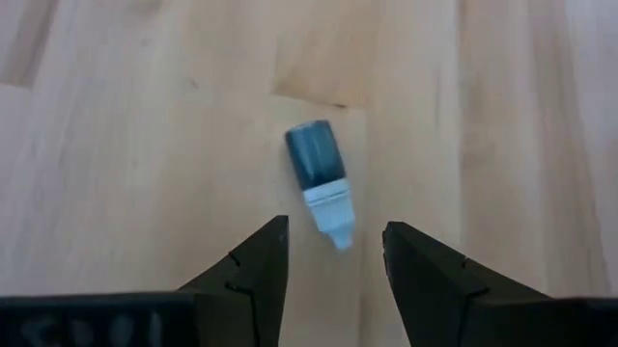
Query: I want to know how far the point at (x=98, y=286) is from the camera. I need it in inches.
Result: Roughly 4.2in.
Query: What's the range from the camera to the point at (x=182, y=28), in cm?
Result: Roughly 13.4cm.
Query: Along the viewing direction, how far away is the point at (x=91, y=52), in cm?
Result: Roughly 12.4cm.
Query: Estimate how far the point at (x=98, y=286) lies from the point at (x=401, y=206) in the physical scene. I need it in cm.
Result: Roughly 12.0cm.
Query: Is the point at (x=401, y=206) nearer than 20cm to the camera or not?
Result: Yes.
